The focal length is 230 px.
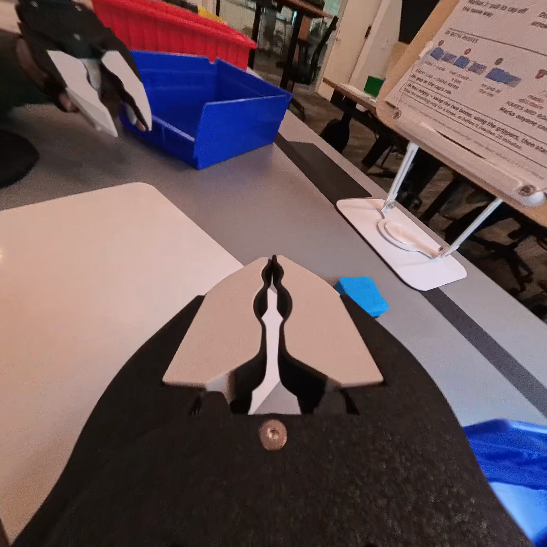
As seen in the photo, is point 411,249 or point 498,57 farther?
point 411,249

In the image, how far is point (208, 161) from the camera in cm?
40.3

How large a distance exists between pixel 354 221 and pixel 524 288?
2.346m

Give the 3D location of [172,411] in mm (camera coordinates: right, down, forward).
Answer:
(-25, 34, 57)

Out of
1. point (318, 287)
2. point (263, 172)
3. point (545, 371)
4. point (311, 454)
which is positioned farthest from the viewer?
point (263, 172)

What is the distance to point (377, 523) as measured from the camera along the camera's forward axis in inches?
1.51

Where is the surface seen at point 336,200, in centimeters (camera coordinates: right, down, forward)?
(12.5, -14.5, 45.8)

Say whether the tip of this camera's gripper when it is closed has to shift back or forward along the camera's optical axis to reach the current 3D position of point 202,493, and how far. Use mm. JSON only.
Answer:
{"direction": "back", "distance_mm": 103}

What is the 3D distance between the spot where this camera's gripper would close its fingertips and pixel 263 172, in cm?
36.7

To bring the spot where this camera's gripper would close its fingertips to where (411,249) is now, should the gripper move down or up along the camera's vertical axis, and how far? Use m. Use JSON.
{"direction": "up", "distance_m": 0.034}

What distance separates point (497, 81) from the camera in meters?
0.264

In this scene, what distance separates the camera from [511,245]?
1868 mm

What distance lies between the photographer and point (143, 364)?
6.8 centimetres

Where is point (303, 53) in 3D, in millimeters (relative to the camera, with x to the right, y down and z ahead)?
(385, -2815, 2943)

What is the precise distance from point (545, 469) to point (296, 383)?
0.222 meters

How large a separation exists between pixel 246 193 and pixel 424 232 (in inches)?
14.18

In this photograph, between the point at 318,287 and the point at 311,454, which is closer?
the point at 311,454

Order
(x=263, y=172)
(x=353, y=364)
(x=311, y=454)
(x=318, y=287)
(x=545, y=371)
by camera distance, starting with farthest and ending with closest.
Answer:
1. (x=263, y=172)
2. (x=545, y=371)
3. (x=318, y=287)
4. (x=353, y=364)
5. (x=311, y=454)

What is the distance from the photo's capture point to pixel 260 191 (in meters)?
0.405

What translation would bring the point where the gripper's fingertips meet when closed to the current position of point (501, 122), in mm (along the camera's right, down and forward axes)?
(258, -162, 115)

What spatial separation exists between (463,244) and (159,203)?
2611 millimetres

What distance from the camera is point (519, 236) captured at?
175.9cm

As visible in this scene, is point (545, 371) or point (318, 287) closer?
point (318, 287)

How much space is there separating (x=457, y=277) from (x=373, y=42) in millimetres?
5475

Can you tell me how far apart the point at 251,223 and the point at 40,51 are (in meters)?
0.278

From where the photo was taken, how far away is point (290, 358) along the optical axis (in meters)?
0.070

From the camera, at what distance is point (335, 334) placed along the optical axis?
0.078 meters
